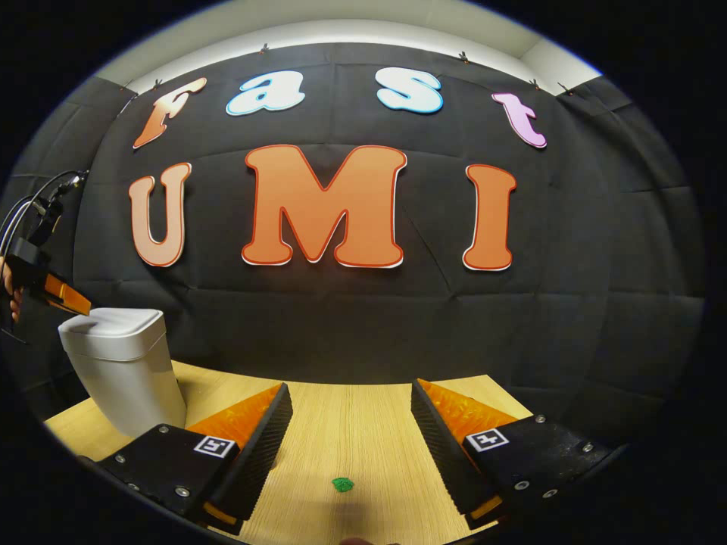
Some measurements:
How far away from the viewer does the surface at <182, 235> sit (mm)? It's roughly 508 millimetres from the lens.
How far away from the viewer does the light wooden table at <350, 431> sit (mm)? It's roughly 437 millimetres from the lens.
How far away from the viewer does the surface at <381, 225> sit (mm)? It's roughly 541 millimetres from the lens.
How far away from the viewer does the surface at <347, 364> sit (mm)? It's roughly 624 millimetres from the lens.
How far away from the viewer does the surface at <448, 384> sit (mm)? It's roughly 651 millimetres from the lens.
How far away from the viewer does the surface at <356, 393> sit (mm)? It's roughly 613 millimetres from the lens.
